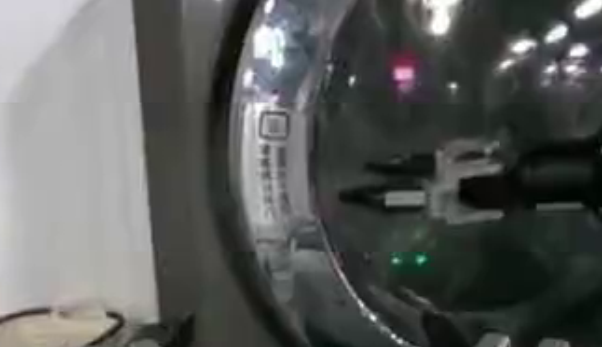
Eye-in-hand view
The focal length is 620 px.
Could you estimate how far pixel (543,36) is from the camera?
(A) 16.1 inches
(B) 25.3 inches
(B)
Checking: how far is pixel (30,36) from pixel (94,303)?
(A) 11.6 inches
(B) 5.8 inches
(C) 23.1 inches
(C)
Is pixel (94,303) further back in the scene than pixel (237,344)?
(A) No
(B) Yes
(B)
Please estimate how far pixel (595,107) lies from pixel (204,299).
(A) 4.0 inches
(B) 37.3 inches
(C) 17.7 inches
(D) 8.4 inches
(C)
